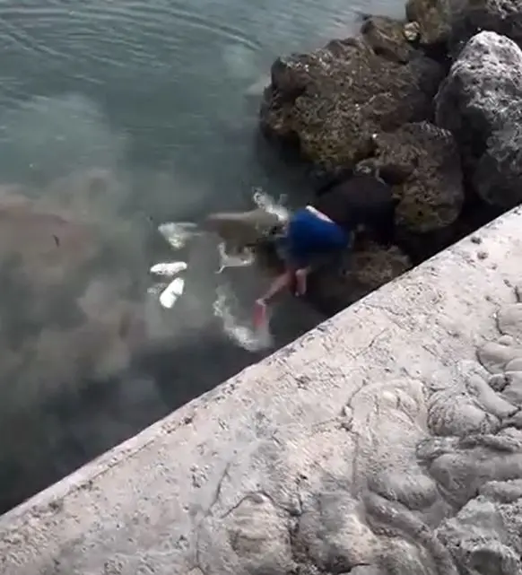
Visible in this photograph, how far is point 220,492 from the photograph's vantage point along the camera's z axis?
3051 millimetres

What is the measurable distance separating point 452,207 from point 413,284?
96.7 inches

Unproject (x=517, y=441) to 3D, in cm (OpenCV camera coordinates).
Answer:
(94, 56, 307)

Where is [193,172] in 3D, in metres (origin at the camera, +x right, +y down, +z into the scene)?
(-0.54, -0.91, 6.66)

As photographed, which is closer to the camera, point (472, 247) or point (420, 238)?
point (472, 247)

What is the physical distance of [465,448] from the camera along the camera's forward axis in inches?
123

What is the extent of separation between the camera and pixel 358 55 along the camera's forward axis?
7508mm

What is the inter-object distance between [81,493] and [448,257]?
6.69ft

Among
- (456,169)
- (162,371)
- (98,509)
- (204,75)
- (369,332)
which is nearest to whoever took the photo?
(98,509)

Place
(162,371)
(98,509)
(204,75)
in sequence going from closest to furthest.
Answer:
(98,509), (162,371), (204,75)

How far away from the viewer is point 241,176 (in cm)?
673

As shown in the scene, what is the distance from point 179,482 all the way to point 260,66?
18.3 feet

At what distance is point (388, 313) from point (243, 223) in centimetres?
266

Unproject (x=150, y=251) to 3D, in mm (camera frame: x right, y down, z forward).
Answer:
(-787, -255, 5957)

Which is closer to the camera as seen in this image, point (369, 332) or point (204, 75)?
point (369, 332)

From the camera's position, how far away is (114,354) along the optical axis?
5.23m

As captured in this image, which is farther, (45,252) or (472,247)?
(45,252)

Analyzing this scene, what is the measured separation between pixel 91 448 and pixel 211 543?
1.99m

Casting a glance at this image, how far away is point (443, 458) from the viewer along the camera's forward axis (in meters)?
3.09

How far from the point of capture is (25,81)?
719 centimetres

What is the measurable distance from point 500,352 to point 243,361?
7.08 ft

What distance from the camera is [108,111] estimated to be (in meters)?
7.11

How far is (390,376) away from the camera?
11.4 feet
